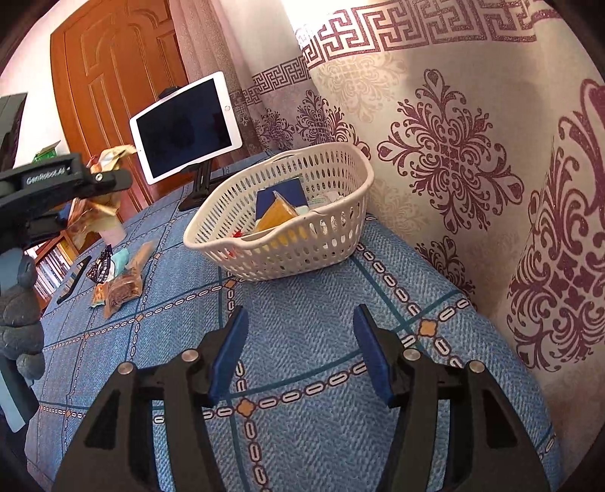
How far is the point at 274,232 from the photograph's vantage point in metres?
0.132

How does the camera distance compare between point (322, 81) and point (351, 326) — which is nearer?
point (351, 326)

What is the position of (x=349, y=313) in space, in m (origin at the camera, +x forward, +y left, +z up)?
(0.154, -0.033, -0.043)

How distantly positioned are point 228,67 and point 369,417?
740 mm

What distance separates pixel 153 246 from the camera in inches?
13.12

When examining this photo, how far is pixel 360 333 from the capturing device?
3.98 inches

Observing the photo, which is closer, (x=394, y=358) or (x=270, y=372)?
(x=394, y=358)

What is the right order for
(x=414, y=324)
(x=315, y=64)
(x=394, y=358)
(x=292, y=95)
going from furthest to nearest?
(x=292, y=95), (x=315, y=64), (x=414, y=324), (x=394, y=358)

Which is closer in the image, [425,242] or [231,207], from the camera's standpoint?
[425,242]

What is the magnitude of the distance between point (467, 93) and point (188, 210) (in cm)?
48.3

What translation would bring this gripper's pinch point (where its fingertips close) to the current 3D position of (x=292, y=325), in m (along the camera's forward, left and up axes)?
(0.037, 0.007, -0.019)

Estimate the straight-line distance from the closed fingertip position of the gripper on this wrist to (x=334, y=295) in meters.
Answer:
0.051

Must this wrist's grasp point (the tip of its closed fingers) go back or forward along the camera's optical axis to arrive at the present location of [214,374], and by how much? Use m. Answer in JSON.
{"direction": "back", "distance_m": 0.061}

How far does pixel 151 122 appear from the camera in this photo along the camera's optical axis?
1.155 ft

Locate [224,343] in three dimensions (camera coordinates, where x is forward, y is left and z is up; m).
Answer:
(0.084, 0.031, -0.038)

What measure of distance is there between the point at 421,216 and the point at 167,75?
111.2 centimetres

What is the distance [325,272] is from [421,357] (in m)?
0.132

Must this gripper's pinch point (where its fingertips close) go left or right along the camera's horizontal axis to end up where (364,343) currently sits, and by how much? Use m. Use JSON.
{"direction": "right", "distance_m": 0.027}

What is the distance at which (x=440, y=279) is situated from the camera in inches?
5.58

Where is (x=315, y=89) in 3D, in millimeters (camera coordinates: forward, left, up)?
(323, -24, 270)

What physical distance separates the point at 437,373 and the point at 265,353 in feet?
0.395

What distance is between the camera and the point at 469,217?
15.8 cm

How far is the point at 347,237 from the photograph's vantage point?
164 mm

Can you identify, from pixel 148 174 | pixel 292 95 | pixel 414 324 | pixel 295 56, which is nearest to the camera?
pixel 414 324

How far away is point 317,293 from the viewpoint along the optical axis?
183 millimetres

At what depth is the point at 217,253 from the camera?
0.163 metres

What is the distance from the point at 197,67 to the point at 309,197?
0.652m
